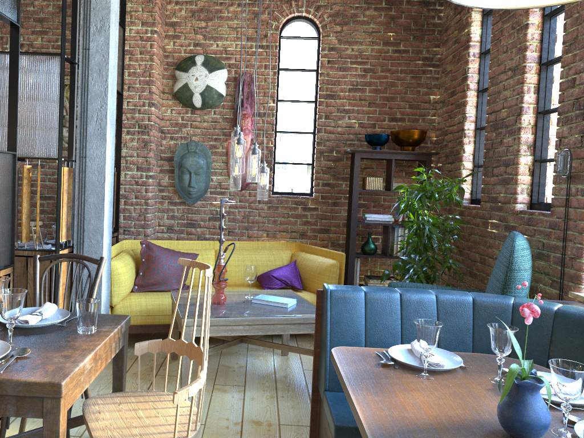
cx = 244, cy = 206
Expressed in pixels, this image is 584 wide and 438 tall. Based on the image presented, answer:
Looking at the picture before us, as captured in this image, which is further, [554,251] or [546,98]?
[546,98]

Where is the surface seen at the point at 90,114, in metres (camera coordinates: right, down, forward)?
(-1.06, -0.63, 3.46)

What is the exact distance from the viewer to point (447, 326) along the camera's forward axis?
237 centimetres

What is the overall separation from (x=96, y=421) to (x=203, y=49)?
3876 millimetres

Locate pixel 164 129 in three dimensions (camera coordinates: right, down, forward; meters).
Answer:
(-0.79, -0.76, 4.96)

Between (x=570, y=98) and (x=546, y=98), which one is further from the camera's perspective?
(x=546, y=98)

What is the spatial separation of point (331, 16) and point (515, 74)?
2033mm

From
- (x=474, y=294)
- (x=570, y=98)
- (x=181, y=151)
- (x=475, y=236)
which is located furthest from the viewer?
(x=181, y=151)

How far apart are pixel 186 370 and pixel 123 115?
254 centimetres

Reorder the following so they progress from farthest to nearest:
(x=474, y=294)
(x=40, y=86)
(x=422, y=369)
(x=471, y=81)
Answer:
(x=471, y=81) → (x=40, y=86) → (x=474, y=294) → (x=422, y=369)

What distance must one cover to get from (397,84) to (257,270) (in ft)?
7.37

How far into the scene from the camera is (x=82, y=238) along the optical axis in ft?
11.5

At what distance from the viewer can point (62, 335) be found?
6.07 ft

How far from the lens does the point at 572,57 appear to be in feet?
9.00

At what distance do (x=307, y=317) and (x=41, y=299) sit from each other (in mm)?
1569

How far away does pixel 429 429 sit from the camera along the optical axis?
137 centimetres

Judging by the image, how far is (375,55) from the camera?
16.0ft

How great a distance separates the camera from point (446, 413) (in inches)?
58.0

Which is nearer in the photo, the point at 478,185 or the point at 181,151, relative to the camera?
the point at 478,185

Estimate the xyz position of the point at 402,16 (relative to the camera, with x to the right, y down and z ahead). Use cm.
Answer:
(152, -182, 484)

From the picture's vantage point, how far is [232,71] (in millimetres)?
4916

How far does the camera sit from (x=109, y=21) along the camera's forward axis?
3427 mm

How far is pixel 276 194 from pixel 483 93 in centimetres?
204
